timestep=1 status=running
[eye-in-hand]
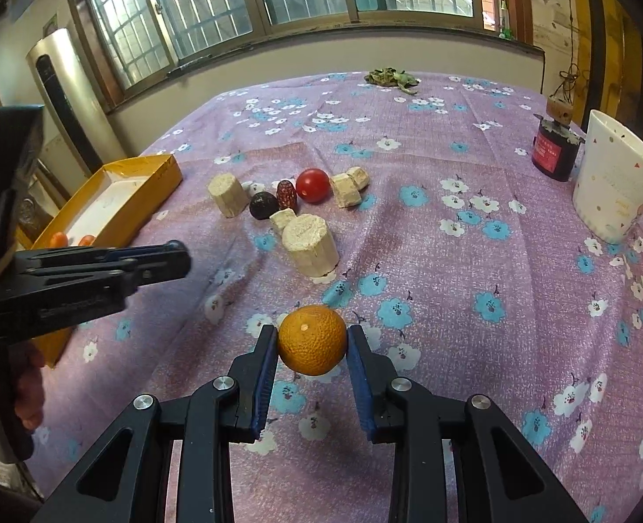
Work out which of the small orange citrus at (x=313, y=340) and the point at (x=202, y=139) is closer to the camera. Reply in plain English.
Comparing the small orange citrus at (x=313, y=340) with the point at (x=202, y=139), the nearer to the camera is the small orange citrus at (x=313, y=340).

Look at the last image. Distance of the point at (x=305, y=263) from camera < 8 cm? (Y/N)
N

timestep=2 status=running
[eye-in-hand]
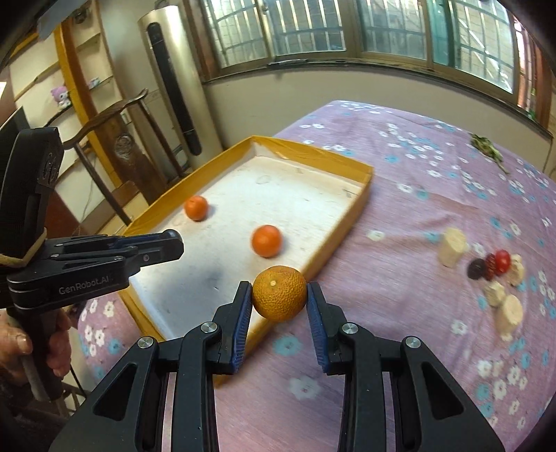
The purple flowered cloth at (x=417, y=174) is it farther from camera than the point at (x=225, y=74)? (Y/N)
N

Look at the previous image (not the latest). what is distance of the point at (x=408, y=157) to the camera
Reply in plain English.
The photo places the point at (x=408, y=157) at a depth of 25.9 cm.

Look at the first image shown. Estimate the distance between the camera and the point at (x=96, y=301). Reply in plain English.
The point at (x=96, y=301) is at a depth of 8.0 cm.

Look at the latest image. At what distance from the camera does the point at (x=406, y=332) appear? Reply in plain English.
The z-distance from the camera to the point at (x=406, y=332) is 15.1 cm.

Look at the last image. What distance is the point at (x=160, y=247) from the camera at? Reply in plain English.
The point at (x=160, y=247) is at a depth of 14.7 cm.

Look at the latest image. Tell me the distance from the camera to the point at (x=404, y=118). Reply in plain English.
The point at (x=404, y=118) lies at roughly 45.4 cm from the camera.

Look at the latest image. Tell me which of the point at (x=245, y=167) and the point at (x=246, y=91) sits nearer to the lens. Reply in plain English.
Checking the point at (x=245, y=167) against the point at (x=246, y=91), the one with less depth is the point at (x=245, y=167).

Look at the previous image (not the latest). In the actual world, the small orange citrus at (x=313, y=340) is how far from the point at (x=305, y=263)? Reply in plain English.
The segment joining the small orange citrus at (x=313, y=340) and the point at (x=305, y=263) has a length of 7.9 cm.

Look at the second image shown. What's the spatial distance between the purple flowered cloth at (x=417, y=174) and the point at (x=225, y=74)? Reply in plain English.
Between the purple flowered cloth at (x=417, y=174) and the point at (x=225, y=74), the distance is 192.8 cm.

